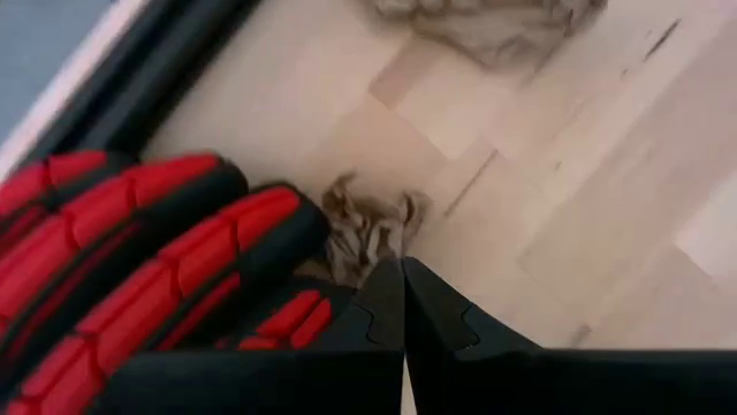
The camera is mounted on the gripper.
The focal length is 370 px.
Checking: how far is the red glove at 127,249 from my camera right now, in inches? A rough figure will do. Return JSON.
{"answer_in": 4}

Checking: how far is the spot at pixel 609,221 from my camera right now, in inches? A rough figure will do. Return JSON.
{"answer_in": 6}

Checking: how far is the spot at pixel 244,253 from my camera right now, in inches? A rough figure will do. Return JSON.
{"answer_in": 4}

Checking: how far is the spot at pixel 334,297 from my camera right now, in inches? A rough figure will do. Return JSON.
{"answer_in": 4}

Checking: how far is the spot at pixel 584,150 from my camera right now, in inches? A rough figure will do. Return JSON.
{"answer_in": 6}

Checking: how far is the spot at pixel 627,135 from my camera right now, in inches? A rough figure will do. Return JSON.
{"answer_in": 6}

